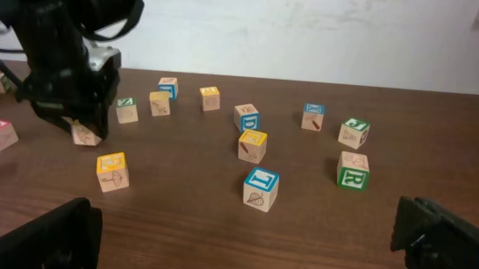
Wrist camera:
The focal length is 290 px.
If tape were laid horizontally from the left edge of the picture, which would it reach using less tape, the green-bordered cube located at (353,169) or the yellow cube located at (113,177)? The yellow cube.
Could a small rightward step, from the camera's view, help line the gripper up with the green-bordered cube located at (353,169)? Yes.
